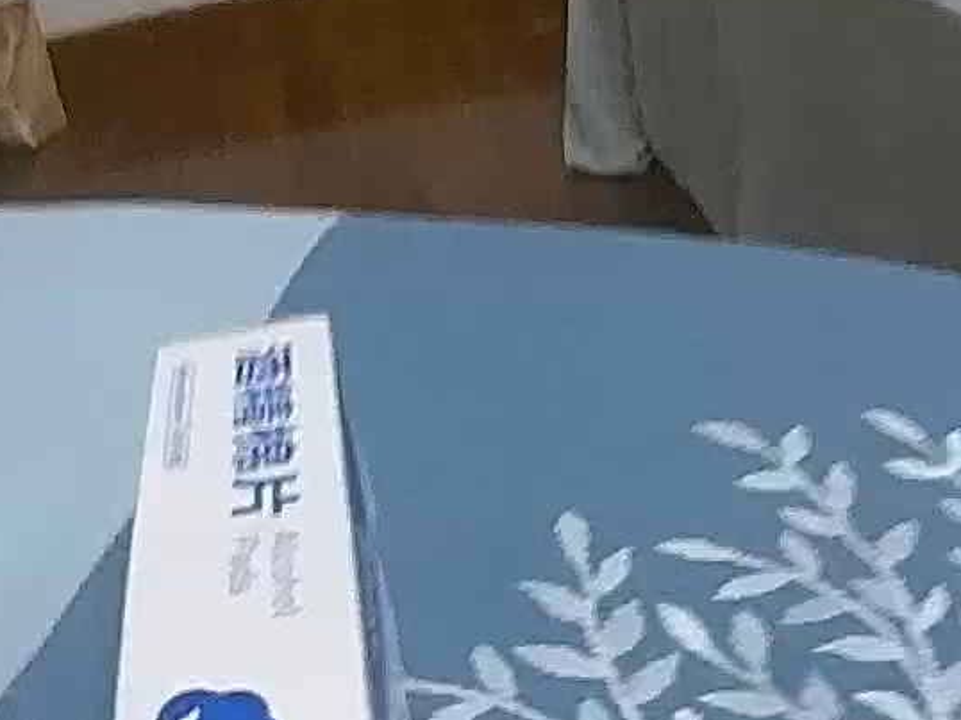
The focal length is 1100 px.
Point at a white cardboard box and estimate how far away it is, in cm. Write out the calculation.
Position in the image: (249, 660)
Endpoints: (114, 718), (377, 671)
Size in pixels = √((377 − 114)² + (718 − 671)²) = 267 px
True size ≈ 3.2 cm
Distance = focal length × true size ÷ size in pixels = 1100 × 3.2 ÷ 267 = 13.2 cm
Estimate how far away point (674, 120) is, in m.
1.286
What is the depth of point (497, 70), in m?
1.874
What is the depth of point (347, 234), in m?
0.312
